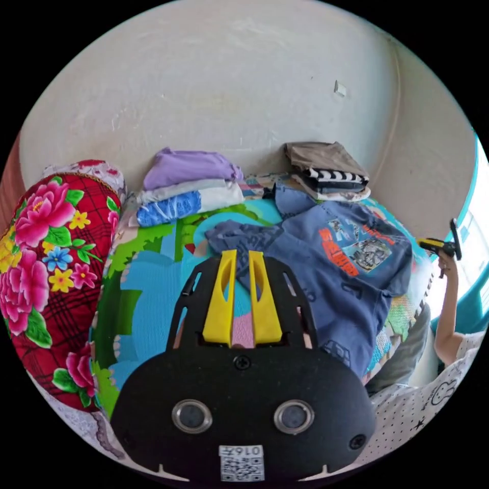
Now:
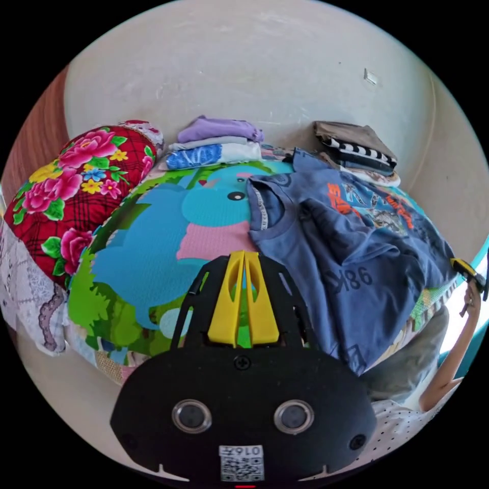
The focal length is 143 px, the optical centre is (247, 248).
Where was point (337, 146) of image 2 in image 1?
[316, 176]
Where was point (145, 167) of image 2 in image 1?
[112, 228]
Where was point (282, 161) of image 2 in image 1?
[263, 198]
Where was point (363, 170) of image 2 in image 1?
[338, 192]
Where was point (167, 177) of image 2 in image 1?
[143, 239]
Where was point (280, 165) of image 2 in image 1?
[263, 205]
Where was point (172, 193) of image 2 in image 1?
[161, 271]
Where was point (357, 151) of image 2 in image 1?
[334, 177]
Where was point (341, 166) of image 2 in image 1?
[318, 194]
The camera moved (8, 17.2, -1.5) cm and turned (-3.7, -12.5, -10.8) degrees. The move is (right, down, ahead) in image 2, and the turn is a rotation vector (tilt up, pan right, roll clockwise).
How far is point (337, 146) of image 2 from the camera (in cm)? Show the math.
Match in image 1: (316, 176)
Lens distortion: too large to triangulate
Estimated depth ≈ 47.2 cm
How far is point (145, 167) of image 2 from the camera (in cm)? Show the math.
Match in image 1: (112, 228)
Lens distortion: too large to triangulate
Estimated depth ≈ 47.0 cm
